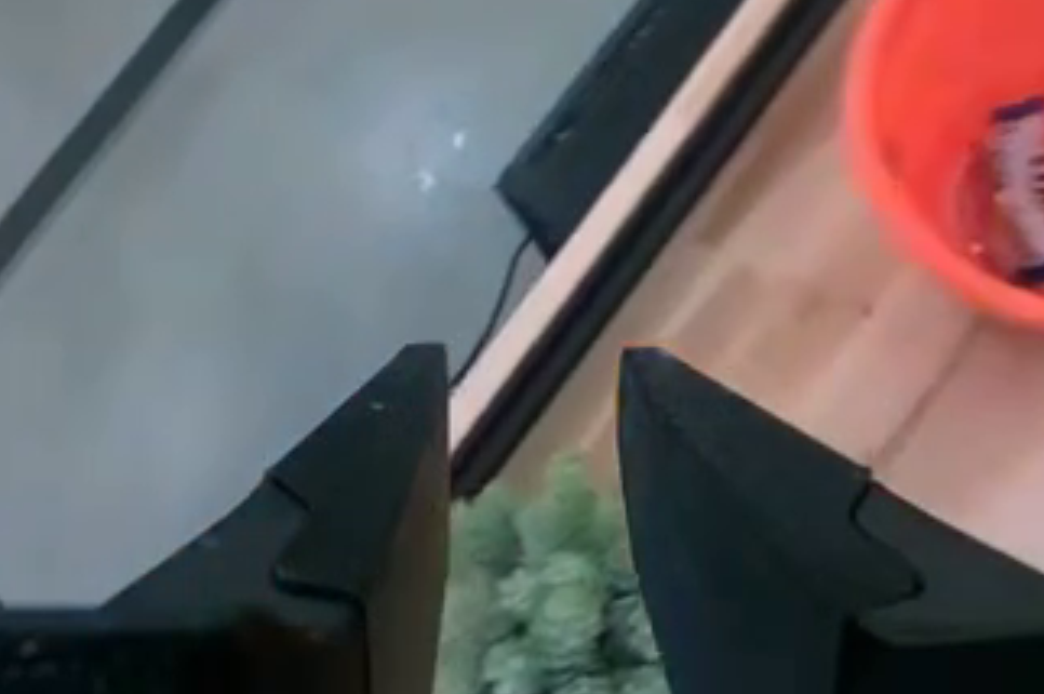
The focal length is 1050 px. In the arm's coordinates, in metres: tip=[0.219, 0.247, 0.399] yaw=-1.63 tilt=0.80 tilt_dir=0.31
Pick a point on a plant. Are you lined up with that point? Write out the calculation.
Plant: at (533, 621)
Spot straight below the gripper: (786, 574)
Gap right in the image ≈ -0.080 m
Gap up in the image ≈ -0.020 m
Image right, in the arm's axes = (cos(yaw), sin(yaw)) = (cos(-1.63), sin(-1.63)) = (-0.059, -0.998)
Image up, in the arm's axes = (-sin(yaw), cos(yaw)) = (0.998, -0.059)
Move = gap right × image right + gap up × image up = -0.080 × (-0.059, -0.998) + (-0.020) × (0.998, -0.059) = (-0.015, 0.081) m
New position = tip + move = (0.219, 0.247) + (-0.015, 0.081) = (0.204, 0.328) m
Length of the move = √((-0.015)² + 0.081²) = 0.082 m
Lined up (within 0.02 m)? 0.082 ≥ 0.02, so no
